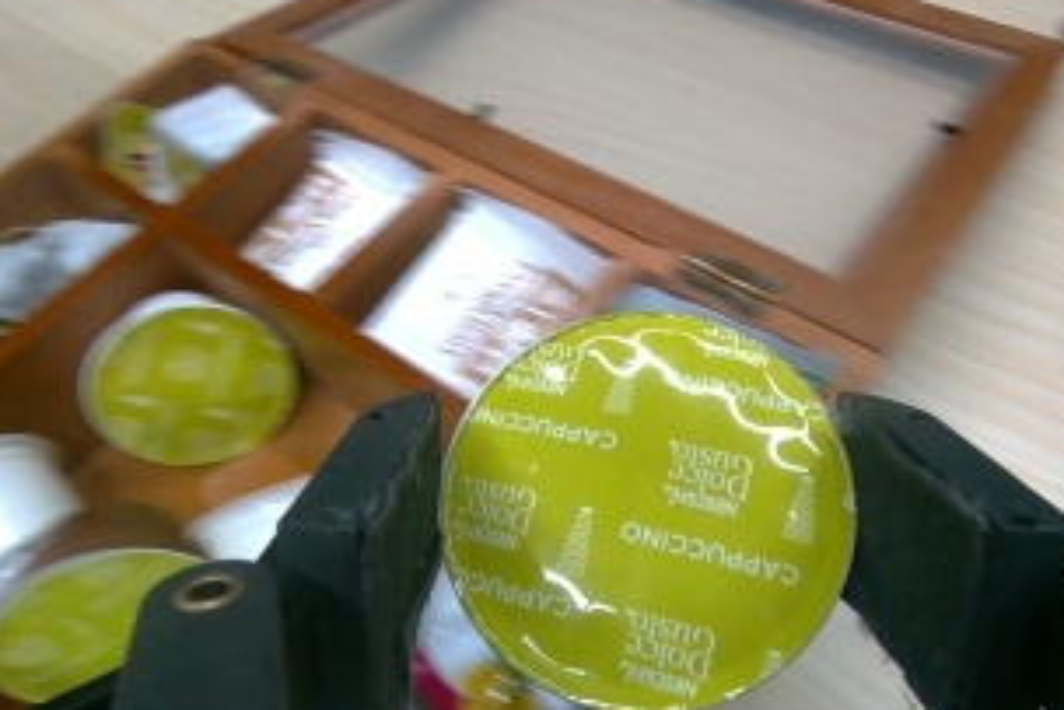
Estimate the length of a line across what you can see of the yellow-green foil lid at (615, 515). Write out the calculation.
True span ~ 4.5 cm
Opposite edges: (442, 515), (852, 515)
Span in pixels = 852 - 442 = 410 px
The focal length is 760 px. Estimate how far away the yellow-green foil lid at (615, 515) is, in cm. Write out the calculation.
Depth = focal length * true span / span in pixels = 760 * 4.5 / 410 = 8.3 cm
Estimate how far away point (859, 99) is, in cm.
29.7
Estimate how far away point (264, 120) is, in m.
0.256
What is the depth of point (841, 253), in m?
0.259
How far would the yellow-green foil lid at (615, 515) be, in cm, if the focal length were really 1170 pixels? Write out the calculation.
Depth = focal length * true span / span in pixels = 1170 * 4.5 / 410 = 12.8 cm
